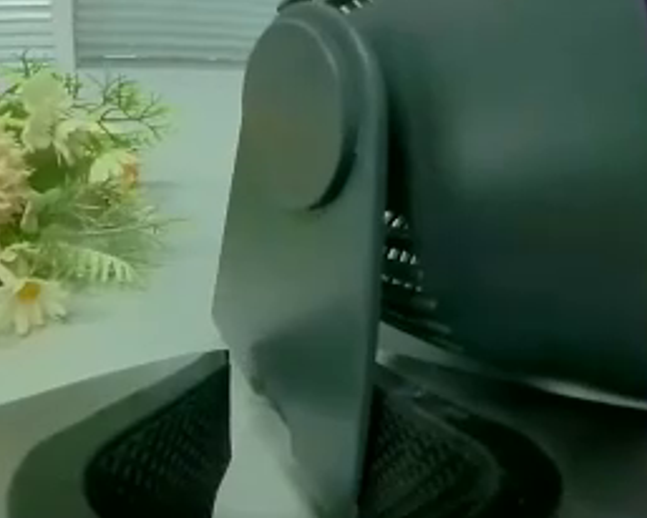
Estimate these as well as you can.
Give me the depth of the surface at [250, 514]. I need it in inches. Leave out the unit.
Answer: 4.0
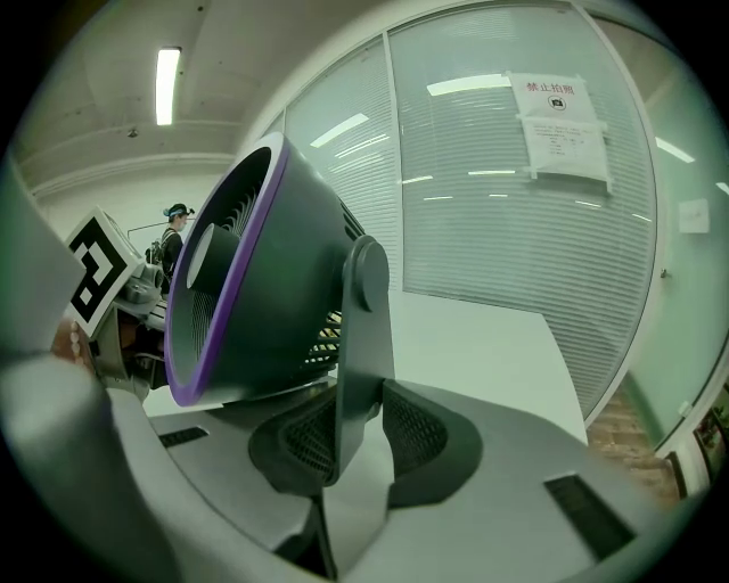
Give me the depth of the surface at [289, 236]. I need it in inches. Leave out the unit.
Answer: 2.5
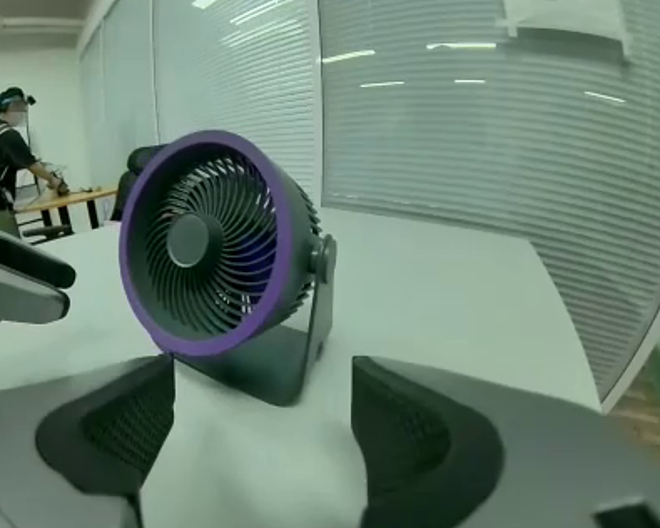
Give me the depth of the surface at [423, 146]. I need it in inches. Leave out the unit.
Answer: 25.7
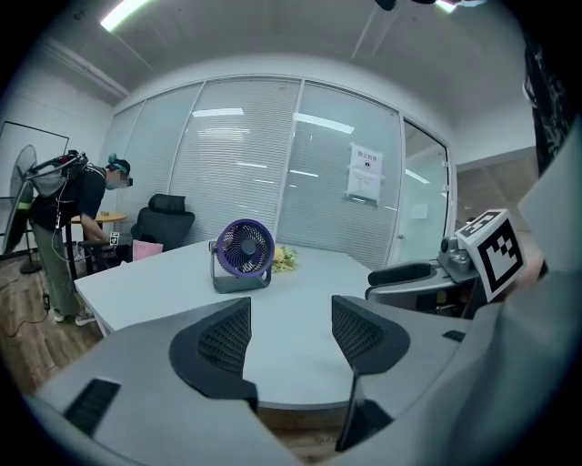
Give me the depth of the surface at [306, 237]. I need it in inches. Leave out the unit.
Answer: 44.7
